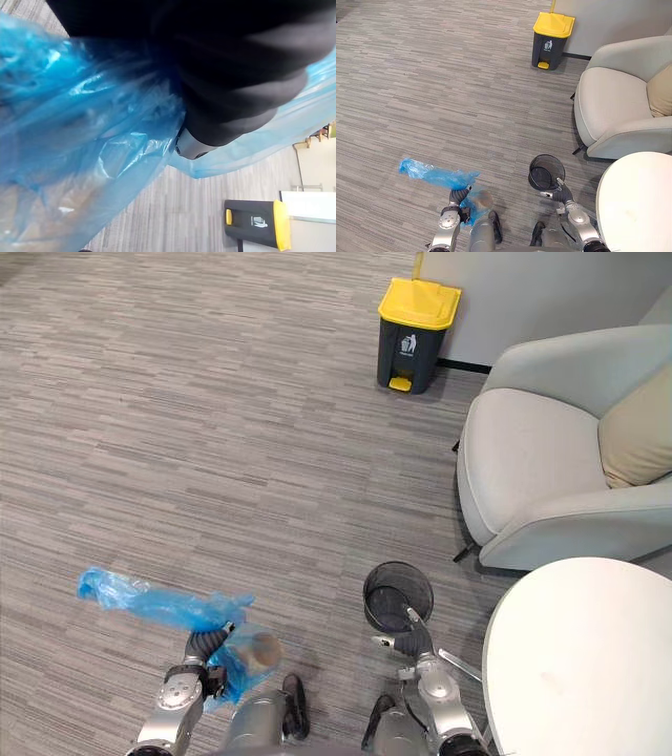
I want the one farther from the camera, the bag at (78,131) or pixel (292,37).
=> the bag at (78,131)
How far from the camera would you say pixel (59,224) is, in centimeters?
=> 12.2 cm
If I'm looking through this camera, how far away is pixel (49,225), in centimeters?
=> 12.0 cm
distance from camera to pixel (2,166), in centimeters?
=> 10.9 cm
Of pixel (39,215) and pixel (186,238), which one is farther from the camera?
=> pixel (186,238)
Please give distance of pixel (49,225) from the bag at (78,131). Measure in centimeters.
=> 7.8 cm
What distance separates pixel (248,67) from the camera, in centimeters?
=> 5.3 cm
